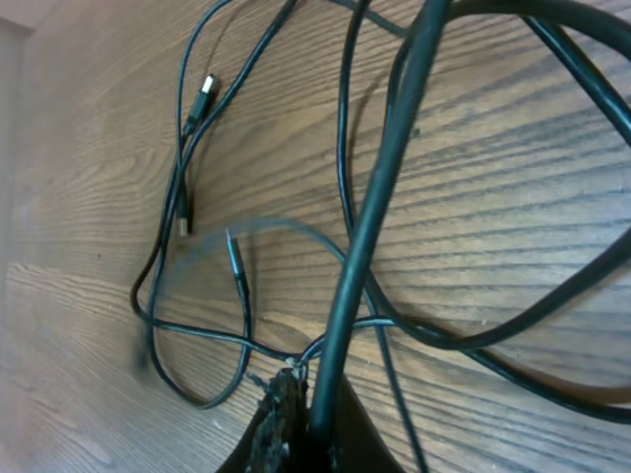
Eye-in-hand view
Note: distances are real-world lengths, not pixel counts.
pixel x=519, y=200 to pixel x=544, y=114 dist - 0.034 m.
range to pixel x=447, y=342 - 0.181 m.
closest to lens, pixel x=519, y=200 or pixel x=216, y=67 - Pixel x=519, y=200.
